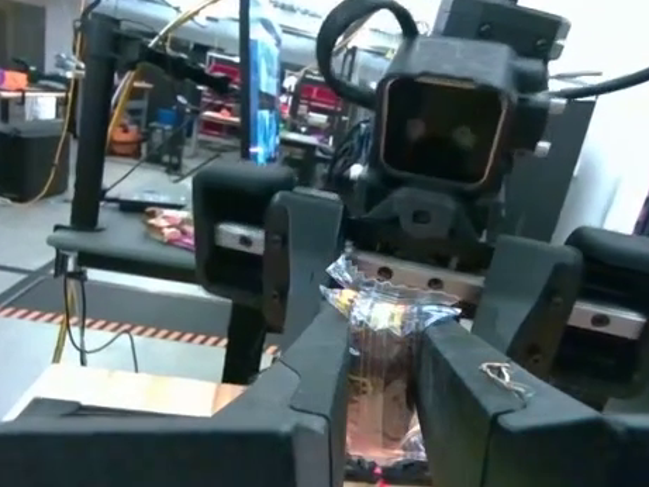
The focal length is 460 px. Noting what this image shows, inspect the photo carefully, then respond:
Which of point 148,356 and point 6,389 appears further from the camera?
point 148,356

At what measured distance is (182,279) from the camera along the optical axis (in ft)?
2.89

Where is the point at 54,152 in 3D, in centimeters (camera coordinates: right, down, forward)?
(-245.7, -82.7, 419.6)

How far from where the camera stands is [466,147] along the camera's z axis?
0.17 metres

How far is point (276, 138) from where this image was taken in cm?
103.0

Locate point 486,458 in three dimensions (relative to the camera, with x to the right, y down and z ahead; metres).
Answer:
(0.021, 0.028, 0.058)

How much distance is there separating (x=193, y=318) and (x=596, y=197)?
339.3 cm

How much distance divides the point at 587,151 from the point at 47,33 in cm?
519.2

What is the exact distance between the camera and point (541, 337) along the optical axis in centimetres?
15.3

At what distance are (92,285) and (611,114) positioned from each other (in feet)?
13.57

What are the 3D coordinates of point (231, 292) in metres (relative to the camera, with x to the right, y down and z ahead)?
(-0.041, 0.022, 0.204)

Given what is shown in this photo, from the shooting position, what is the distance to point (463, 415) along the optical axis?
66mm

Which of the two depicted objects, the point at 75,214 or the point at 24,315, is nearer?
the point at 75,214

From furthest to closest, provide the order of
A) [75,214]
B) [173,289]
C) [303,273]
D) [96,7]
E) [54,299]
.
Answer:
[173,289] > [54,299] > [75,214] > [96,7] > [303,273]

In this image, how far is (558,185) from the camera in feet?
13.01

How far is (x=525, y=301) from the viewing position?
5.68 inches

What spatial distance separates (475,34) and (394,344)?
0.548ft

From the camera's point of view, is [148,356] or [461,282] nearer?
[461,282]

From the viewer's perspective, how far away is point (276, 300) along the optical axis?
0.587 feet

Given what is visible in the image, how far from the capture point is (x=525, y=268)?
0.487 ft

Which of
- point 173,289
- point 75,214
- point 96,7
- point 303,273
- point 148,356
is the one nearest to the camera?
point 303,273

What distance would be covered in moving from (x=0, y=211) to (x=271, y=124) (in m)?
3.60

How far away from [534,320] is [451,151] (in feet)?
0.22
